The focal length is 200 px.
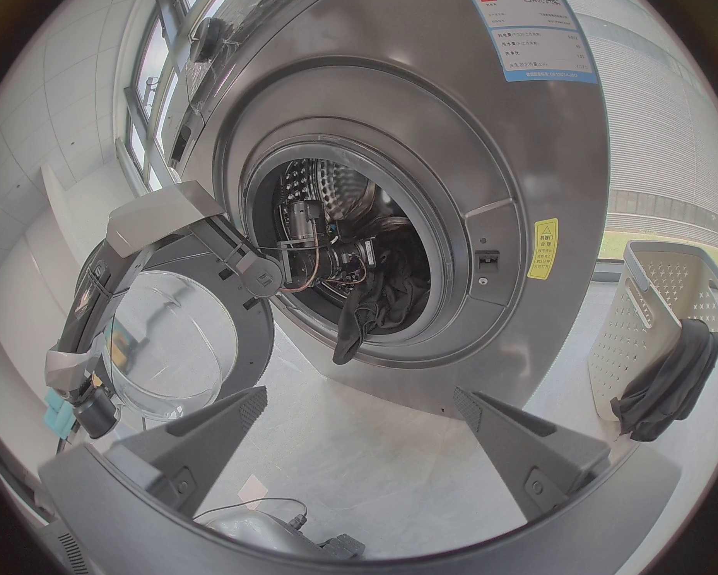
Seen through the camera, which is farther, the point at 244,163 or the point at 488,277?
the point at 244,163

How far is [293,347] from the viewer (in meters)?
0.856

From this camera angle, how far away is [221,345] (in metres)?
0.313

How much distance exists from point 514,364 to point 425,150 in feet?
0.885

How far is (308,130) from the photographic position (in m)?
0.154

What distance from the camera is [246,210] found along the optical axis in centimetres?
26.6

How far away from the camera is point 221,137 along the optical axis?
0.612 feet

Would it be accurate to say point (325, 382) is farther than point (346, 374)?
Yes

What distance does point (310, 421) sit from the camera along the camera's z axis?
55.3 centimetres

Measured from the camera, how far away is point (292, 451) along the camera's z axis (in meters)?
0.483

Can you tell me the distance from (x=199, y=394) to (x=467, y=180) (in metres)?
0.584

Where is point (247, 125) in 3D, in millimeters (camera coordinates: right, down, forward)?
(-123, -182, 168)

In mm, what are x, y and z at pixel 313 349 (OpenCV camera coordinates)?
(-120, 163, 512)

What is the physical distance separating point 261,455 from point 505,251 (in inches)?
31.42

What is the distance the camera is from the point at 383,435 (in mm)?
459

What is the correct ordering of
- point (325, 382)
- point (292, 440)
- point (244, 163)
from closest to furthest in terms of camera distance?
point (244, 163)
point (292, 440)
point (325, 382)

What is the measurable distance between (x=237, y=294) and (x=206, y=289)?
60 mm

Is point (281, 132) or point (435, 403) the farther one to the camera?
point (435, 403)

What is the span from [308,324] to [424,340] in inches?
10.31

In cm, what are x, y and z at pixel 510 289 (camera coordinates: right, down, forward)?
(14.2, 0.1, 16.1)

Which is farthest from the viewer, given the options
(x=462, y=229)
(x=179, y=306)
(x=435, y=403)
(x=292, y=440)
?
(x=292, y=440)

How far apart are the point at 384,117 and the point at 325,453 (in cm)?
69.1

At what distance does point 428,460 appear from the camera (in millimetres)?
372
